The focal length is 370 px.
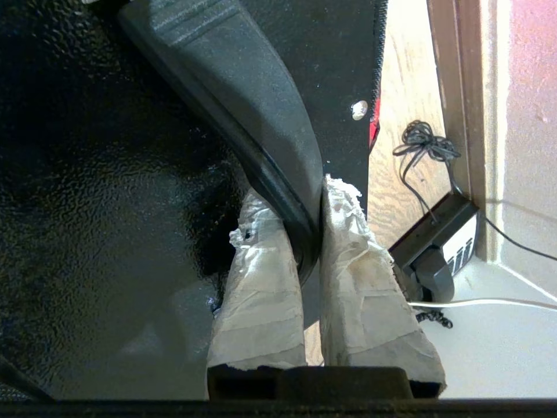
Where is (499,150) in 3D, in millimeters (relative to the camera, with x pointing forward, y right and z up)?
(480, 283, 76)

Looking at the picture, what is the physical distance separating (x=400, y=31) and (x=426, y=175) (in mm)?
241

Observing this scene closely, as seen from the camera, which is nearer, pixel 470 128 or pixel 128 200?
pixel 128 200

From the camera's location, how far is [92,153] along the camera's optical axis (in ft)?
0.401

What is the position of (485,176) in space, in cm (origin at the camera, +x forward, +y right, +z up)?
(54.5, 30.0, 4.8)

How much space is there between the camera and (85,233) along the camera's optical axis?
0.135 meters

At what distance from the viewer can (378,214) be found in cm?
58.4

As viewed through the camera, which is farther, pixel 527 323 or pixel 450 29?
pixel 527 323

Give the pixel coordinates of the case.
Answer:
(40, 175)

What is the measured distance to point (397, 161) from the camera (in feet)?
1.741

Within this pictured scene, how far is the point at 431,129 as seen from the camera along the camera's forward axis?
51.6 centimetres

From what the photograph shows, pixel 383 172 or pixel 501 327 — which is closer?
pixel 383 172

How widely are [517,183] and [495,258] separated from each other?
0.266m

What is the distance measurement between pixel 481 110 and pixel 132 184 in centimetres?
44.8

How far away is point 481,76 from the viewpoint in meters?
0.414

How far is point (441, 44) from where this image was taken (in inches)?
16.27

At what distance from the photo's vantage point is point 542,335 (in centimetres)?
66.6

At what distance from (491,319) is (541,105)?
0.477 meters
